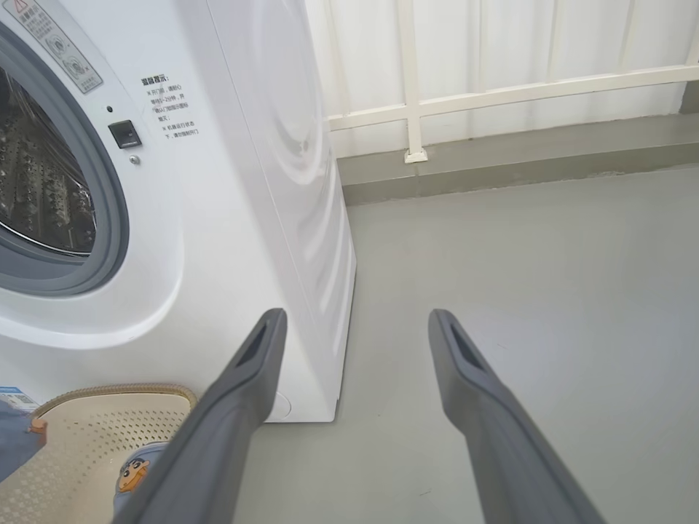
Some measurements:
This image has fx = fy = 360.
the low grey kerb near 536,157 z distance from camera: 98 cm
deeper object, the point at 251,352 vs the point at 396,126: the point at 396,126
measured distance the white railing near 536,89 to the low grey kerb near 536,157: 18 cm
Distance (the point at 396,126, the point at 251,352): 113 cm
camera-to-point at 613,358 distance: 53 cm
